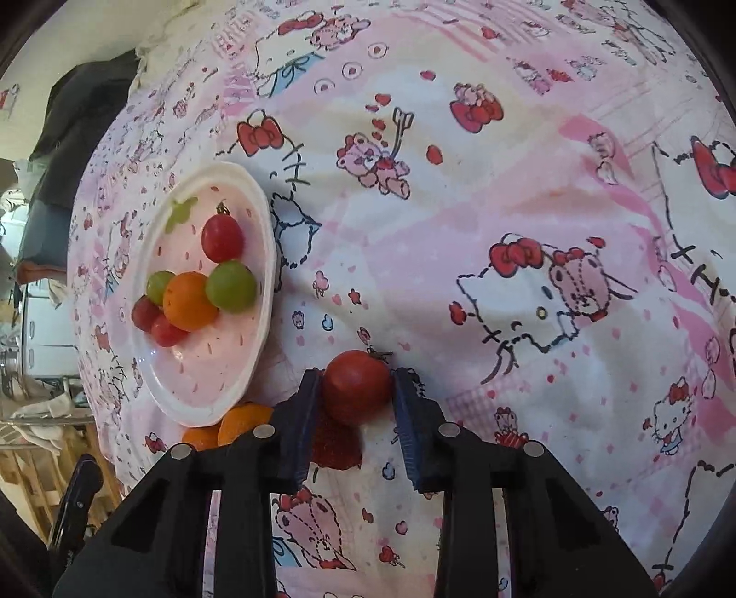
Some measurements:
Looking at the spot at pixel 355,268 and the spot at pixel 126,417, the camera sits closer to the spot at pixel 355,268.
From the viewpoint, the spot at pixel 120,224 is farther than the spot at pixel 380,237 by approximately 15.0 cm.
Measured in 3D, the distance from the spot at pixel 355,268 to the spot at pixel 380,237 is 2.0 cm.
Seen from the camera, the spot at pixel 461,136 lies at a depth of 11.2 cm.
